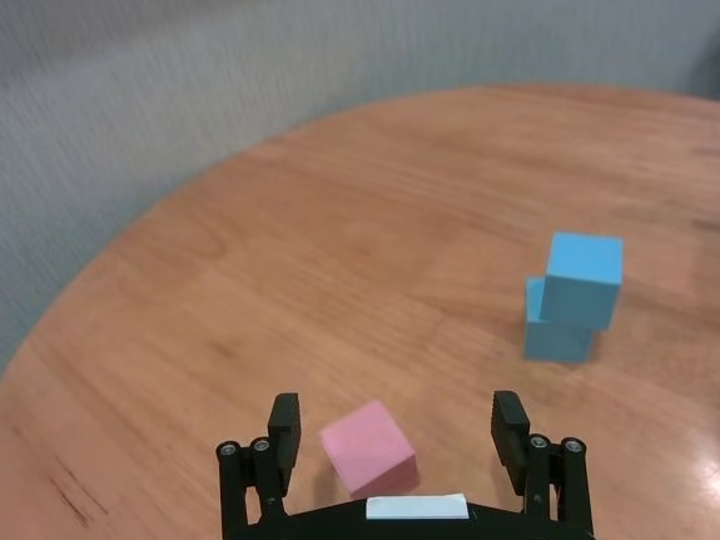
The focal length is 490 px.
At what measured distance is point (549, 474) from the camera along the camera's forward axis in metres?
0.13

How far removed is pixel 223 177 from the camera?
43.7 cm

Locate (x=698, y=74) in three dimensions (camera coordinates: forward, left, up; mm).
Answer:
(982, -687, 397)

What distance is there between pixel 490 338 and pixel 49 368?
26.4 cm

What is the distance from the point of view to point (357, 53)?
492 mm

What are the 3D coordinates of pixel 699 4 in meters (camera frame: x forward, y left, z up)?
(0.848, -0.594, 0.465)

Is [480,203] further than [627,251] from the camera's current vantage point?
Yes

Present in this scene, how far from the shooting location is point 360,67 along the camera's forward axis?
502mm

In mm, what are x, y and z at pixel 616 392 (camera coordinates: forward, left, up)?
(229, -121, -58)

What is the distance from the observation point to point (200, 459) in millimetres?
239

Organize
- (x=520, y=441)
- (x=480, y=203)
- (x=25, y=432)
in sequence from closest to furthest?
(x=520, y=441) < (x=25, y=432) < (x=480, y=203)

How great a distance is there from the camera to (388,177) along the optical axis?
39.4 cm

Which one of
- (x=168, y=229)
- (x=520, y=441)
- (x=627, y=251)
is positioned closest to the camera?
(x=520, y=441)

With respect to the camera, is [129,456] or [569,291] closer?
[569,291]

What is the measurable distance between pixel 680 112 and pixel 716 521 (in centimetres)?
33.1

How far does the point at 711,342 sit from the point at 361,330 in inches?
7.07

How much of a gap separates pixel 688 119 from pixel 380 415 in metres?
0.36

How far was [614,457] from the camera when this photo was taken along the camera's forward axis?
0.682 ft

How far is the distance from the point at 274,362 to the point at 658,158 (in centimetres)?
30.8

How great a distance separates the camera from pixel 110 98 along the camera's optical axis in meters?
0.38

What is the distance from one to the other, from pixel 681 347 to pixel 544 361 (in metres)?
0.07

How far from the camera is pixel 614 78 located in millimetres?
800

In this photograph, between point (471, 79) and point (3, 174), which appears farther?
point (471, 79)
